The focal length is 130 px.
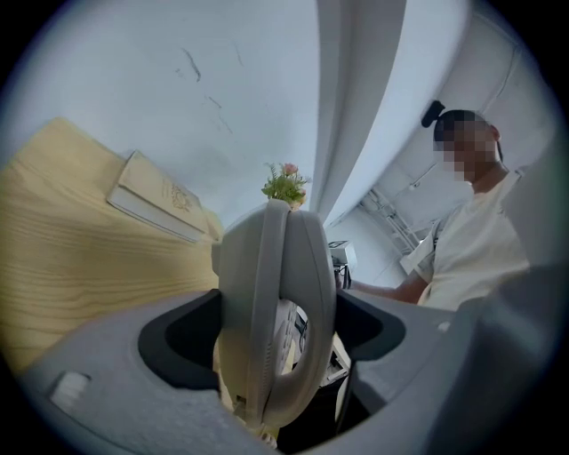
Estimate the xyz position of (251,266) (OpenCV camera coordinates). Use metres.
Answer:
(-0.018, 0.023, 0.071)

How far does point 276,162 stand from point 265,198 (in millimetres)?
228

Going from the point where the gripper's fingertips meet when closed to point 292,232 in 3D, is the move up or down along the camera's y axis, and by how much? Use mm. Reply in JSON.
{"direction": "up", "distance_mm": 50}

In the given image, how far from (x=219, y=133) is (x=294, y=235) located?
0.396m

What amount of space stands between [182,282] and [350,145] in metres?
0.860

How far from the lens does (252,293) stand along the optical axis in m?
0.067

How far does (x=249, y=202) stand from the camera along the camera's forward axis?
660 millimetres

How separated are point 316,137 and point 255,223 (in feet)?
2.217

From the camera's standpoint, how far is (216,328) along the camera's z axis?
6.9 centimetres

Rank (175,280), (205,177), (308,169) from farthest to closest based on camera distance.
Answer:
1. (308,169)
2. (205,177)
3. (175,280)

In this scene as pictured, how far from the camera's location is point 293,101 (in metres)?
0.351

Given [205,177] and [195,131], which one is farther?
[205,177]

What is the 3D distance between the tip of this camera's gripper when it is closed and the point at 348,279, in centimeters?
18.1

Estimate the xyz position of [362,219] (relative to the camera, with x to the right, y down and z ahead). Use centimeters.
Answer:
(209.9, -16.5, 326.6)

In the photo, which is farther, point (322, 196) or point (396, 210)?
point (396, 210)

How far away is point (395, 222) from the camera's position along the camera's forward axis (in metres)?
2.523

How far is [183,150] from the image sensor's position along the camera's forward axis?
27.9cm

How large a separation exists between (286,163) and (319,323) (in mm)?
637

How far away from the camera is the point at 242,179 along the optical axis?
1.659 ft

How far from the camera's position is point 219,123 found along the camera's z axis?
28.7 cm

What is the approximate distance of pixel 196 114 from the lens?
230 mm

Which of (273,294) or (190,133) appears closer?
(273,294)

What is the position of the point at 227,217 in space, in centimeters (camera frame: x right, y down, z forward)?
(-27.7, -4.0, 63.7)

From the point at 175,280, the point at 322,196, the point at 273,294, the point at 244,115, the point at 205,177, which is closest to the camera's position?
the point at 273,294

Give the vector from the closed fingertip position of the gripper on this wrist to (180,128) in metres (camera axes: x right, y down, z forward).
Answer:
(-0.252, -0.284, 0.121)

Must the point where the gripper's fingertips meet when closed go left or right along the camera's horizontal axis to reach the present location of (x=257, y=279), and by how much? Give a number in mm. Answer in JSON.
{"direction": "left", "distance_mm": 21}

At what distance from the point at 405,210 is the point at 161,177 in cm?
335.4
